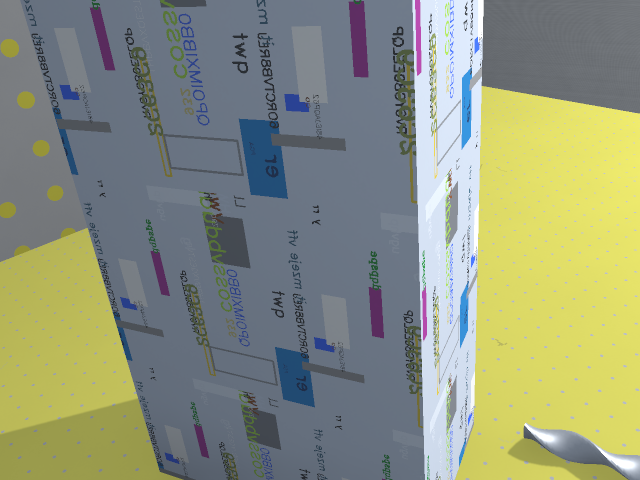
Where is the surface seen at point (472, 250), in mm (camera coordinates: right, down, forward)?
(45, 3, 197)

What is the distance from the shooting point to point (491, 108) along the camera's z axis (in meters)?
0.543

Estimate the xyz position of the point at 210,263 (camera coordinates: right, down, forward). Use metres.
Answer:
(-0.029, 0.006, 0.173)

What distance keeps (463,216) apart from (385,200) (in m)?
0.046

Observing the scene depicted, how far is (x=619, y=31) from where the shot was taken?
243.2 centimetres

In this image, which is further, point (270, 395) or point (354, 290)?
point (270, 395)

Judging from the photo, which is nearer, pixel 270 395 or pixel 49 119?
pixel 270 395

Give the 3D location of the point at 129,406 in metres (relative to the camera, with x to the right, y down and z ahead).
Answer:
(-0.076, 0.067, 0.266)

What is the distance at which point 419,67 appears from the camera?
0.127m

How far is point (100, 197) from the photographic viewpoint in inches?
7.02

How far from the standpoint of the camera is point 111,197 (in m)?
0.177

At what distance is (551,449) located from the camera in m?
0.220

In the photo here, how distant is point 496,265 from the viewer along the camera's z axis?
33.2 centimetres

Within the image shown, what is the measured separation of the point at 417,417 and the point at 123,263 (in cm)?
9.1

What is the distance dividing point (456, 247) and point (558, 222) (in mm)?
211

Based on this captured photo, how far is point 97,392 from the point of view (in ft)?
0.903

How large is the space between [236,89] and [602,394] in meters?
0.185

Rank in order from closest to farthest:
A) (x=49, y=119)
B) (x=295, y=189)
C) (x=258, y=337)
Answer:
1. (x=295, y=189)
2. (x=258, y=337)
3. (x=49, y=119)

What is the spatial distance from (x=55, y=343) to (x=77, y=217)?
6.38 inches

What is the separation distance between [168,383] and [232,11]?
0.119 metres

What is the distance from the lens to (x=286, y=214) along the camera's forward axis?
15.4 cm

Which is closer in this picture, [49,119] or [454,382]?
[454,382]

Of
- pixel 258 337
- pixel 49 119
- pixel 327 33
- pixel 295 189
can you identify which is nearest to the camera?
pixel 327 33
